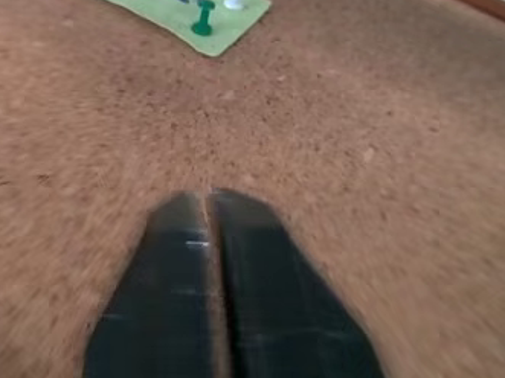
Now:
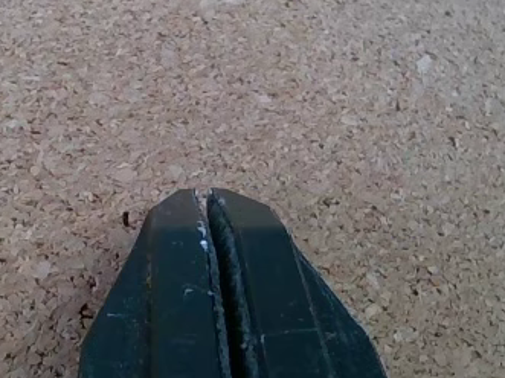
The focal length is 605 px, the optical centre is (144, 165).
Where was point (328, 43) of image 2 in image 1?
[298, 135]
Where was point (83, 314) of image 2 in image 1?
hidden
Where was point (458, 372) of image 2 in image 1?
out of view
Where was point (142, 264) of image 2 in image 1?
on the gripper
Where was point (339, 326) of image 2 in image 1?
on the gripper
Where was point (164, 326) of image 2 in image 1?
on the gripper
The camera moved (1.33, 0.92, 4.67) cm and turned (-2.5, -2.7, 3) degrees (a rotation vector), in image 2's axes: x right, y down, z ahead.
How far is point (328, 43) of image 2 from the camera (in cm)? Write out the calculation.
Same point in image 1: (298, 135)
Lens distortion: small
Corrected for the turn = (298, 135) rotated by (2.5, 2.7, -3) degrees = (327, 99)
Shift in y = 99 - 43 = 56 px
Pixels from centre = 99 - 165 = -66 px
Depth = (focal length * move down - pixels from centre * move ahead) / shift = (605 * 0.92 - (-66) * 4.67) / 56 = (556.6 - (-308.22)) / 56 = 864.82 / 56 = 15.4 cm
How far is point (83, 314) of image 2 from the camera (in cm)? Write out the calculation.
Same point in image 1: hidden, so can't triangulate
Depth ~ 9.8 cm
